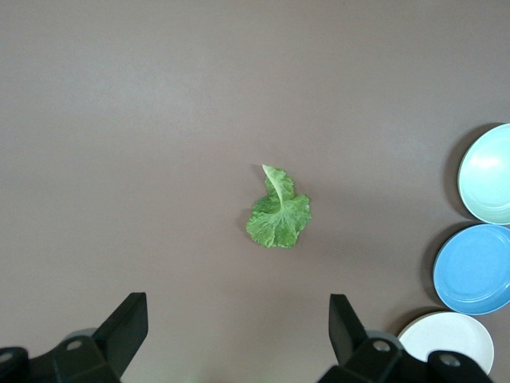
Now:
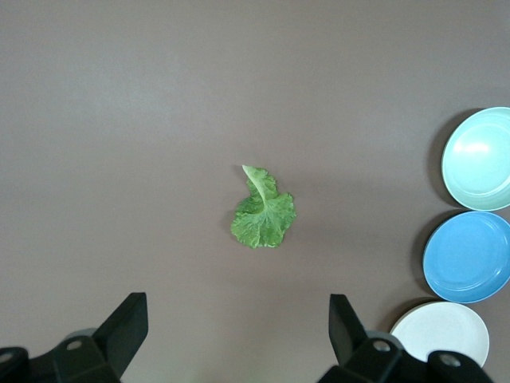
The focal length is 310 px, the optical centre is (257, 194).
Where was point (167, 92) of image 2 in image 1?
[192, 87]
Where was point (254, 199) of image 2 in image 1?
[271, 199]
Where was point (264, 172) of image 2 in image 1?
[282, 173]
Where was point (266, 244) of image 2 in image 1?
[280, 244]
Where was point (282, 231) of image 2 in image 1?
[296, 233]
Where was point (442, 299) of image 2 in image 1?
[450, 309]
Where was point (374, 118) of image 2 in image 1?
[395, 126]
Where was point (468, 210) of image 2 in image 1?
[481, 222]
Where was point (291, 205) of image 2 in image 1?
[307, 207]
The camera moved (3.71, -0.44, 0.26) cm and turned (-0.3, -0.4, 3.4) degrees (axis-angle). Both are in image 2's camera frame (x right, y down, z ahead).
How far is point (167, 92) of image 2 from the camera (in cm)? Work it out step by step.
Match in image 1: (192, 87)
Lens distortion: small
Corrected for the turn = (192, 87) rotated by (0.3, 0.4, -3.4) degrees = (188, 89)
Parallax in x = 188 - 167 = 21 px
Pixels from centre = 188 - 257 = -69 px
Depth = (focal length × move right - pixels from centre × move ahead) / parallax = (310 × 3.71 - (-69) × 0.26) / 21 = (1150.1 - (-17.94)) / 21 = 1168.04 / 21 = 55.6 cm
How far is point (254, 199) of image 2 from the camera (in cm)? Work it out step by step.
Match in image 1: (271, 199)
Lens distortion: small
Corrected for the turn = (271, 199) rotated by (0.3, 0.4, -3.4) degrees = (273, 196)
Parallax in x = 273 - 254 = 19 px
Pixels from centre = 273 - 257 = 16 px
Depth = (focal length × move right - pixels from centre × move ahead) / parallax = (310 × 3.71 - 16 × 0.26) / 19 = (1150.1 - 4.16) / 19 = 1145.94 / 19 = 60.3 cm
